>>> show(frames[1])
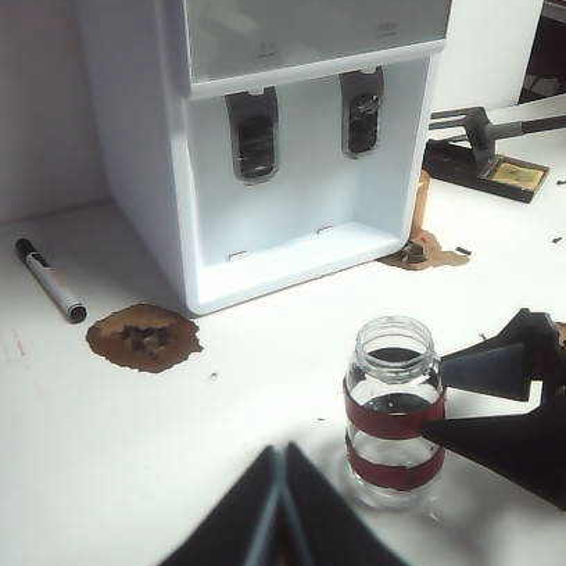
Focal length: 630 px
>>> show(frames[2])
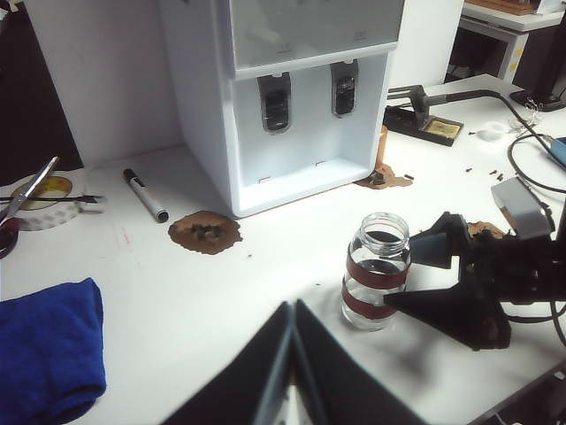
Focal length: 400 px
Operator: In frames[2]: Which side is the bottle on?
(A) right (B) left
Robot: A
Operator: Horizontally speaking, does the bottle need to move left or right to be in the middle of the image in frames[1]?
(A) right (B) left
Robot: B
